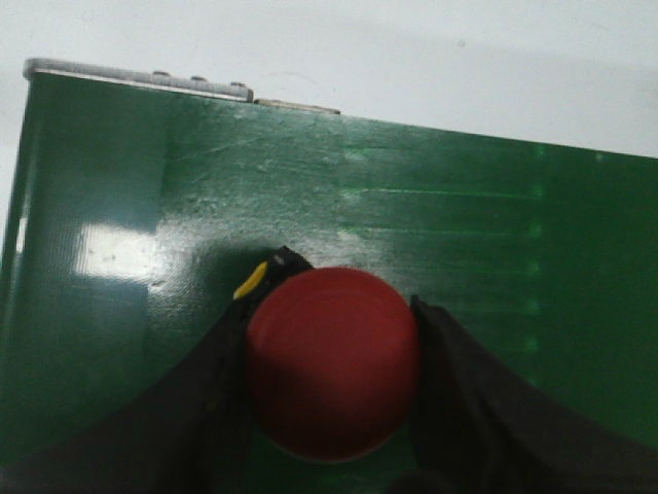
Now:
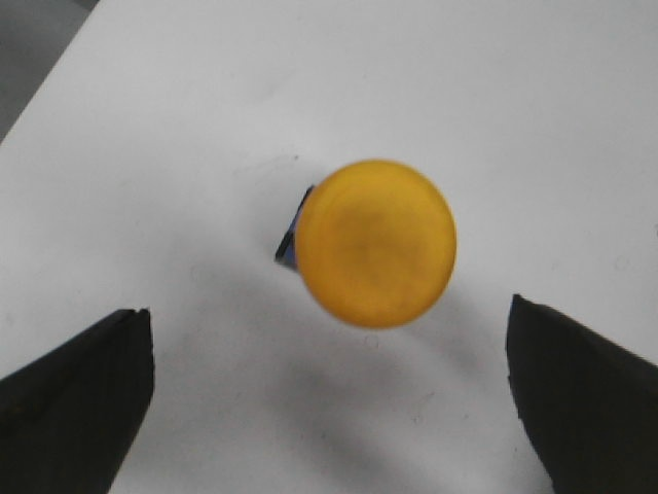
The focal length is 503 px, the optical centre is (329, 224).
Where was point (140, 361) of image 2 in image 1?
on the gripper
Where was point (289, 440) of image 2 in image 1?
out of view
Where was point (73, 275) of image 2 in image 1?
out of view
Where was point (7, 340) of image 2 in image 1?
out of view
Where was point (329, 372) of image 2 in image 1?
out of view
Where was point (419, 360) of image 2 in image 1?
out of view
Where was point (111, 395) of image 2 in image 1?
on the gripper
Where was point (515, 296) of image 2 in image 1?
on the gripper
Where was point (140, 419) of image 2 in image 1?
on the gripper
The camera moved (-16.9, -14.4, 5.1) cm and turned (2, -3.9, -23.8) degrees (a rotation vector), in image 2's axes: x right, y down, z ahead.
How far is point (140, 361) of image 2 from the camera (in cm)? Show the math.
Same point in image 1: it moves with the camera, so can't triangulate
Estimated depth: about 9.5 cm
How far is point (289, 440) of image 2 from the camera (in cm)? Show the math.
Same point in image 1: out of view, so can't triangulate
Estimated depth: about 18.5 cm
